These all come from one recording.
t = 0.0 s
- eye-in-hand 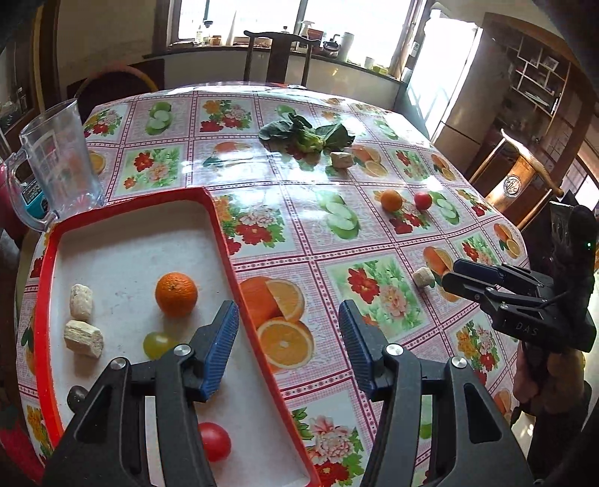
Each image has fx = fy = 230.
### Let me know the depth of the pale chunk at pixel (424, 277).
23.0cm.

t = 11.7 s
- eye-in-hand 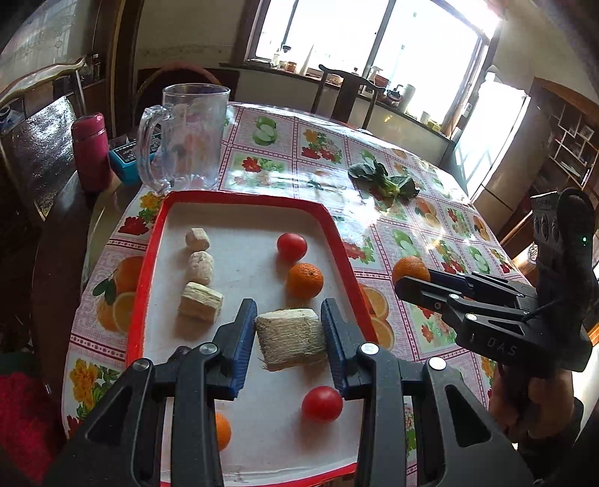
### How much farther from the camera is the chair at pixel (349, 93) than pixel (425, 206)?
76.8cm.

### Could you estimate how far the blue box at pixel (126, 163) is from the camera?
26.3cm.

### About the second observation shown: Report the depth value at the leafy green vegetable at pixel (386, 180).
42.8cm.

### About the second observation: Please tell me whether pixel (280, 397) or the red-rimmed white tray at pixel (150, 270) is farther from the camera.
The red-rimmed white tray at pixel (150, 270).

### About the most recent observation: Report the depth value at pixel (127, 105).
113.7cm.

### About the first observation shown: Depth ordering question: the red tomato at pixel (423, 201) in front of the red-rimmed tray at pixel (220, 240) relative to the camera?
No.

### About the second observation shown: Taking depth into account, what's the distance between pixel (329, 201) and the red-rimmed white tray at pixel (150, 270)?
28.7cm.

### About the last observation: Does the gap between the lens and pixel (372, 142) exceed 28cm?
Yes.

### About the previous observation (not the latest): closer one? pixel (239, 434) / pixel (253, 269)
Pixel (239, 434).

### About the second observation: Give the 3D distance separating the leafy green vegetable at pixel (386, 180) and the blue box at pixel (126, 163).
46.9cm.

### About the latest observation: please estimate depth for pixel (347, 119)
134.0cm.

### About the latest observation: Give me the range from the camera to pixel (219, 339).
8.6cm.

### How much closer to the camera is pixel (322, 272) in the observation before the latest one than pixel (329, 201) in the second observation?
13.8cm.

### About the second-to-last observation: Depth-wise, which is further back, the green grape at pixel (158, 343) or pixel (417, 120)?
Pixel (417, 120).

